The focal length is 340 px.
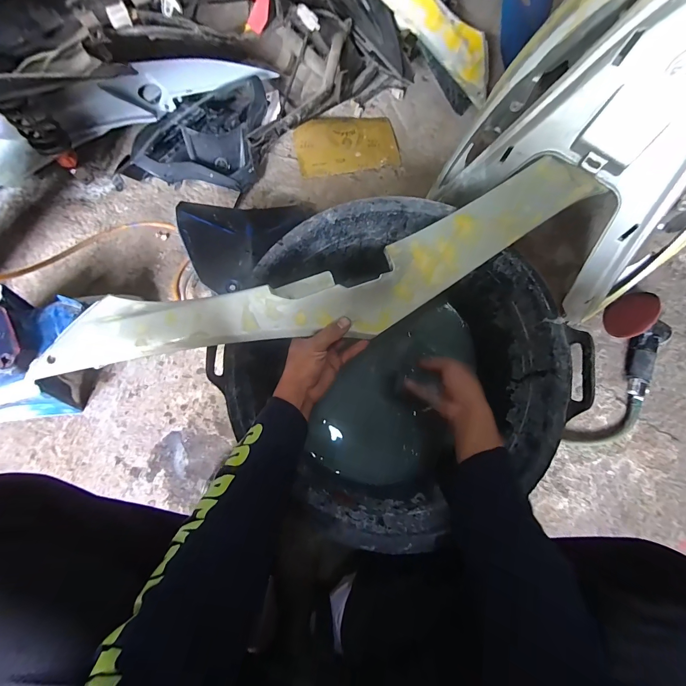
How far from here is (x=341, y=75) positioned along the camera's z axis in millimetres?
602

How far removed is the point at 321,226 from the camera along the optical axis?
19.85 inches

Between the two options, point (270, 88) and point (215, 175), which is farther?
point (270, 88)

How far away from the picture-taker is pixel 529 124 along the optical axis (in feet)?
1.53

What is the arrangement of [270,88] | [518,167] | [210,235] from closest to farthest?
[518,167], [210,235], [270,88]

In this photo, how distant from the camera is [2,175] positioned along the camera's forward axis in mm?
680

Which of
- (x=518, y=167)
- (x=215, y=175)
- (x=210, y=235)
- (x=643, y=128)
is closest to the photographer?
(x=643, y=128)

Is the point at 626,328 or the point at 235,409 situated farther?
the point at 626,328

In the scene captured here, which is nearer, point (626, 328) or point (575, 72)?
point (575, 72)

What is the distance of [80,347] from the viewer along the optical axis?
420 mm

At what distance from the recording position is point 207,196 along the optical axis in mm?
733

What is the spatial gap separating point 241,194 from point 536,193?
0.56m

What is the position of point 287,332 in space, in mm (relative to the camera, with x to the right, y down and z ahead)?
(-72, -13, 437)

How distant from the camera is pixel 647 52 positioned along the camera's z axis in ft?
1.21

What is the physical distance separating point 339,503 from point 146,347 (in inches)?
12.90

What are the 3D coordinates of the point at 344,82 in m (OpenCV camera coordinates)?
(0.002, -0.472, 0.612)

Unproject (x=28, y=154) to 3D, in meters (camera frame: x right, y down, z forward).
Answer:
(-0.626, -0.374, 0.672)

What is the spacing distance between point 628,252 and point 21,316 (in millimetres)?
924

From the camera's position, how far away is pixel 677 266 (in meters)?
0.71

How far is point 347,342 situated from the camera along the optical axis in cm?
46.6

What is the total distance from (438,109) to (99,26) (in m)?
0.67

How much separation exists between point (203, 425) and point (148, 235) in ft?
1.33

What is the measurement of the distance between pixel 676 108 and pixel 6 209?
111.0 cm
